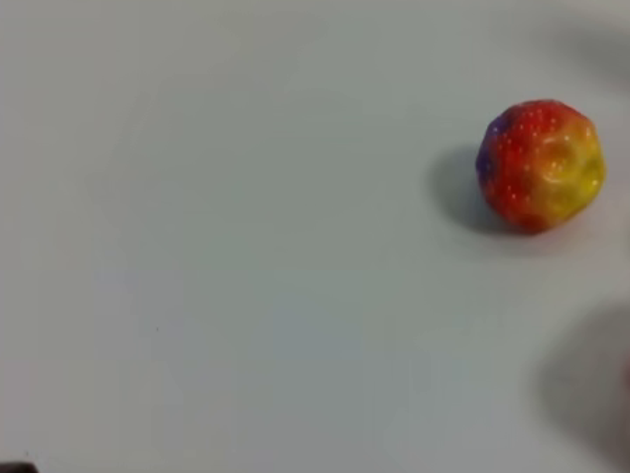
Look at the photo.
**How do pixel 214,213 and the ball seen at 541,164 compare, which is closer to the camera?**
ball seen at 541,164

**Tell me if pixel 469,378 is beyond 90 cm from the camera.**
nope

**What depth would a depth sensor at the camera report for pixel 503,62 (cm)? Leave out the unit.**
56.1

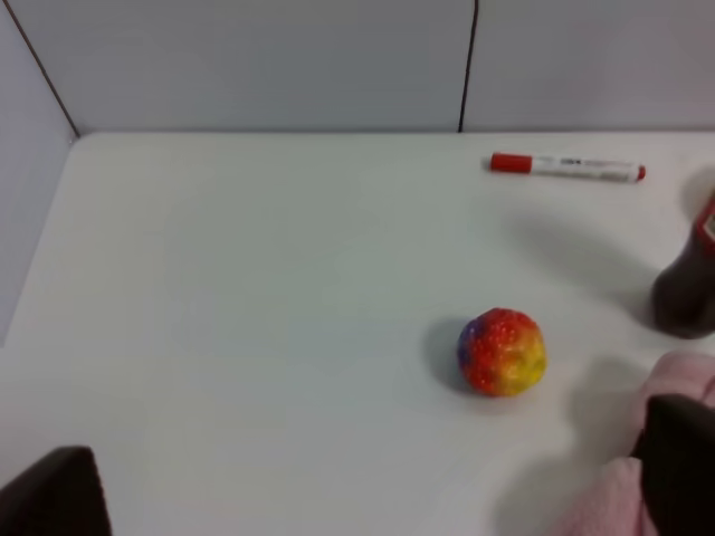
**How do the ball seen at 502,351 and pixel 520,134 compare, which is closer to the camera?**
ball seen at 502,351

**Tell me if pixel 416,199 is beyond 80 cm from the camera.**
nope

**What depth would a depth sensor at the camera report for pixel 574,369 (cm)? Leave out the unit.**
53.8

